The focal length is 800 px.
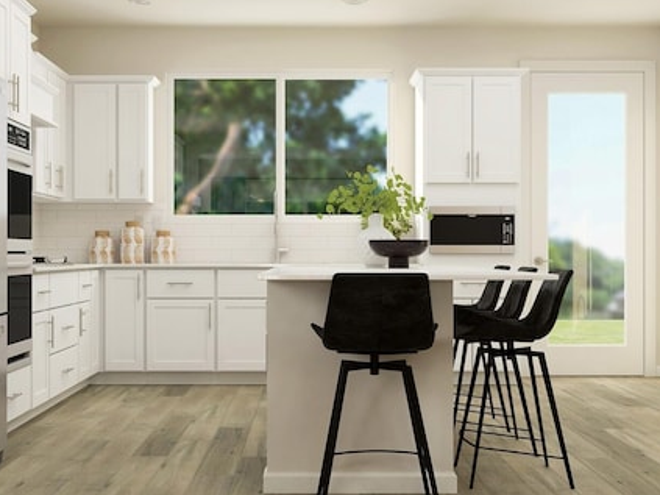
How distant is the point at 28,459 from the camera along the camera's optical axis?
3930 millimetres

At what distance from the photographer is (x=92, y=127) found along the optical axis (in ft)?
21.4

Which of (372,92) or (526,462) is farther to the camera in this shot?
(372,92)

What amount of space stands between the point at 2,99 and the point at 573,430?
11.8 feet

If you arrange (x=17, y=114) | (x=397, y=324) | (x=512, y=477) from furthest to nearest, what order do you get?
(x=17, y=114) > (x=512, y=477) > (x=397, y=324)

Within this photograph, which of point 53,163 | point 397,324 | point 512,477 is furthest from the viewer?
point 53,163

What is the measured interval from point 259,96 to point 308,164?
73cm

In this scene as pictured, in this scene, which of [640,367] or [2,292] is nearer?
[2,292]

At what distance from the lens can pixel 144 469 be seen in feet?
12.4

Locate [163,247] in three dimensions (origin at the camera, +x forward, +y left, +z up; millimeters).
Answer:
(6627, 1395, 0)

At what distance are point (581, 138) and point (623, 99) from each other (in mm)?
495

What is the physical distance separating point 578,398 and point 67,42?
5027mm

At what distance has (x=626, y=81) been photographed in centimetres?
690

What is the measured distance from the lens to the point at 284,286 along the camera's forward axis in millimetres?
3463

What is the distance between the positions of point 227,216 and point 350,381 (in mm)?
3631

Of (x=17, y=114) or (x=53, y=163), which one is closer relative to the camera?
(x=17, y=114)

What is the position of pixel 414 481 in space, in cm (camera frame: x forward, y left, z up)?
(342, -36, -100)

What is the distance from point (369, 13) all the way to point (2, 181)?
3653 mm

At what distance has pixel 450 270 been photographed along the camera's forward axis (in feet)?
11.5

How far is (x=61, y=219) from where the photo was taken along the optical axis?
6.73 metres

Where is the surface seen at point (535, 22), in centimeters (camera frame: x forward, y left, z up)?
(673, -172, 188)

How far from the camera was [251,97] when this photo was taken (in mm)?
6903

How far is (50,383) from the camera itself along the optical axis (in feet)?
16.5
